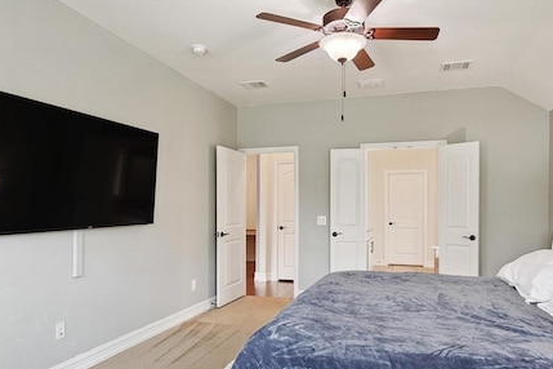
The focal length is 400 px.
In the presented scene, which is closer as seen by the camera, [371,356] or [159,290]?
[371,356]

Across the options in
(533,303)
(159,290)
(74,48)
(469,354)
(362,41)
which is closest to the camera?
(469,354)

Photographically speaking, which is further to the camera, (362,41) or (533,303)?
(362,41)

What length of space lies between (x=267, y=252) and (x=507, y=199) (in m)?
3.81

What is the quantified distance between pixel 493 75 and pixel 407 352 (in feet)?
12.8

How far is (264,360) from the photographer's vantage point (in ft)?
4.79

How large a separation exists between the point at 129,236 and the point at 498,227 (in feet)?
13.2

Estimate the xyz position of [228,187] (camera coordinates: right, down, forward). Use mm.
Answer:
(-605, 52, 5169)

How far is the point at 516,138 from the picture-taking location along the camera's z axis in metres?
4.56

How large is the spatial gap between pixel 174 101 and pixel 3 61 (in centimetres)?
181

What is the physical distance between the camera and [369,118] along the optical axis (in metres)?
5.21

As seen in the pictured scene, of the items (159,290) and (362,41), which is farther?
(159,290)

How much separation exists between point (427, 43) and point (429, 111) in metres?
1.53

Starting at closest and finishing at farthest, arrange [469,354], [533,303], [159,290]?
[469,354] < [533,303] < [159,290]

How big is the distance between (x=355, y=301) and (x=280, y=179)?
491cm

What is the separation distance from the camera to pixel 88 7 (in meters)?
3.12

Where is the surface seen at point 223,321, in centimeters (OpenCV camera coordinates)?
(-57, 149, 425)

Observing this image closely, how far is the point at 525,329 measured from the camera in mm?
1610

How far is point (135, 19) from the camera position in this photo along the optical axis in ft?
10.8

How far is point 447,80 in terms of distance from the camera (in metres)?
4.55

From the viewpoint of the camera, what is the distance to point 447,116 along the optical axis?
4.86 m

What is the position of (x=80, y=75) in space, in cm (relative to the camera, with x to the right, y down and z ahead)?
(-149, -82, 319)

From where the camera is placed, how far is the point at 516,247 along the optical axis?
14.7 feet
